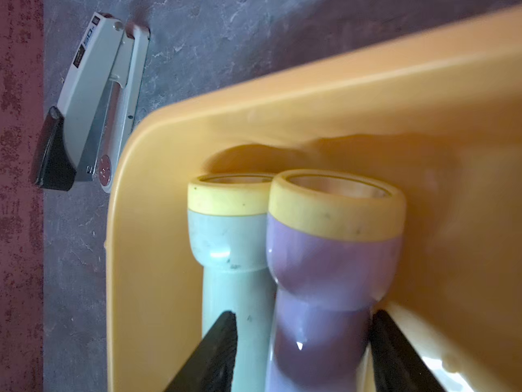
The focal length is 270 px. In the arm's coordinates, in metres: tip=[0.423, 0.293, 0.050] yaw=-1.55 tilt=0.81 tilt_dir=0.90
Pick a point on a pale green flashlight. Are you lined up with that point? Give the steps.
Pale green flashlight: pixel (228, 246)
Where the gripper would land if lowered vertically: (300, 329)
Error right in the picture ≈ -0.022 m
Error up in the picture ≈ 0.026 m
Picture right, in the arm's axes = (cos(yaw), sin(yaw)) = (cos(-1.55), sin(-1.55)) = (0.021, -1.000)
Picture up, in the arm's axes = (-sin(yaw), cos(yaw)) = (1.000, 0.021)
Move = error right × picture right + error up × picture up = -0.022 × (0.021, -1.000) + 0.026 × (1.000, 0.021) = (0.026, 0.023) m
New position = tip + move = (0.423, 0.293) + (0.026, 0.023) = (0.449, 0.316) m
Distance to move = √(0.026² + 0.023²) = 0.035 m
Lined up (within 0.02 m)? 0.035 ≥ 0.02, so no
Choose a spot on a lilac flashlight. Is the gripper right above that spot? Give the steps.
Lilac flashlight: pixel (332, 255)
Where the gripper would land if lowered vertically: (300, 329)
Error right in the picture ≈ 0.022 m
Error up in the picture ≈ 0.031 m
Picture right, in the arm's axes = (cos(yaw), sin(yaw)) = (cos(-1.55), sin(-1.55)) = (0.021, -1.000)
Picture up, in the arm's axes = (-sin(yaw), cos(yaw)) = (1.000, 0.021)
Move = error right × picture right + error up × picture up = 0.022 × (0.021, -1.000) + 0.031 × (1.000, 0.021) = (0.031, -0.021) m
New position = tip + move = (0.423, 0.293) + (0.031, -0.021) = (0.454, 0.272) m
Distance to move = √(0.031² + (-0.021)²) = 0.037 m
Lined up (within 0.02 m)? 0.037 ≥ 0.02, so no
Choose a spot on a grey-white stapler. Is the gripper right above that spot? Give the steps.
Grey-white stapler: pixel (100, 103)
Where the gripper would land if lowered vertically: (300, 329)
Error right in the picture ≈ -0.217 m
Error up in the picture ≈ 0.107 m
Picture right, in the arm's axes = (cos(yaw), sin(yaw)) = (cos(-1.55), sin(-1.55)) = (0.021, -1.000)
Picture up, in the arm's axes = (-sin(yaw), cos(yaw)) = (1.000, 0.021)
Move = error right × picture right + error up × picture up = -0.217 × (0.021, -1.000) + 0.107 × (1.000, 0.021) = (0.102, 0.219) m
New position = tip + move = (0.423, 0.293) + (0.102, 0.219) = (0.525, 0.512) m
Distance to move = √(0.102² + 0.219²) = 0.242 m
Lined up (within 0.02 m)? 0.242 ≥ 0.02, so no
